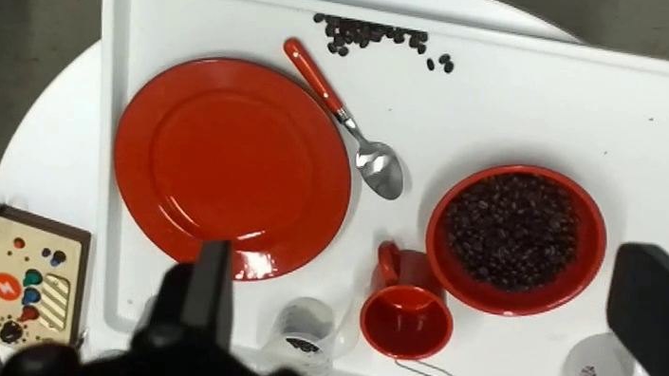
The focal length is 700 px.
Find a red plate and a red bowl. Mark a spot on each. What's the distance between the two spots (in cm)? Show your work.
Red plate: at (230, 159), depth: about 73.3 cm
Red bowl: at (504, 301), depth: about 70.0 cm
Offset across the image: about 31.4 cm
Depth offset = 73.3 - 70.0 = 3.3 cm
Distance = sqrt(offset across the image^2 + depth offset^2) = sqrt(31.4^2 + 3.3^2) = 31.6 cm
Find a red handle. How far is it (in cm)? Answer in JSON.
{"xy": [314, 76], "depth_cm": 67.9}
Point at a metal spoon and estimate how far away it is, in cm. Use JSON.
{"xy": [381, 171], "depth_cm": 70.6}
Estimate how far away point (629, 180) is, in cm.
66.5
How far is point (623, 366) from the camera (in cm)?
68.5
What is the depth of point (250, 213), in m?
0.756
